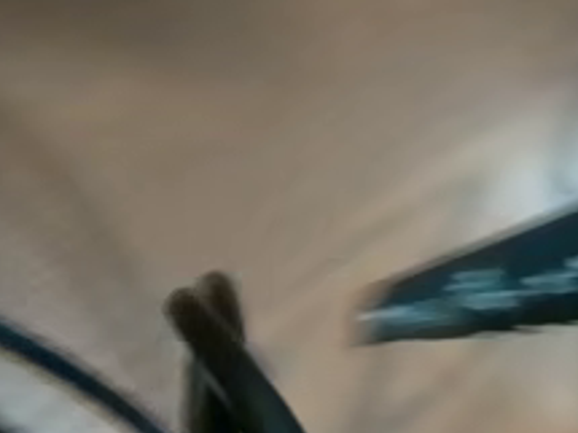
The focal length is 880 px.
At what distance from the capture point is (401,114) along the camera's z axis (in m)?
0.288

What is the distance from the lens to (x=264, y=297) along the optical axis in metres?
0.253

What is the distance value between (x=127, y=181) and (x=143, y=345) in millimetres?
41

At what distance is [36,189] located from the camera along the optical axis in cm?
20.8

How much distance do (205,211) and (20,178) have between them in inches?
1.97

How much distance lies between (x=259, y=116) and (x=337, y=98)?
31 millimetres

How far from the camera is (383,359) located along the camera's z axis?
0.287m

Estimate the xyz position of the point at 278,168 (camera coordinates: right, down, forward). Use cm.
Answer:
(-0.2, -1.3, 25.4)

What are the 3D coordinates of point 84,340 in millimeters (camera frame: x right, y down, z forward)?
(-48, 30, 216)

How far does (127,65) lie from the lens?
22.2 centimetres

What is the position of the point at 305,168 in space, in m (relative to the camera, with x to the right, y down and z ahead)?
(0.006, -0.014, 0.261)

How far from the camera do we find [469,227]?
315 millimetres

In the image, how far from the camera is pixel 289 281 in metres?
0.258

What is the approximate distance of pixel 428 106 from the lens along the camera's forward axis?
11.68 inches

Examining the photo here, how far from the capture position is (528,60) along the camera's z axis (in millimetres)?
335

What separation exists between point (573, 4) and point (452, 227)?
0.118 m

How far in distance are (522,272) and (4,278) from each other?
13.0 cm
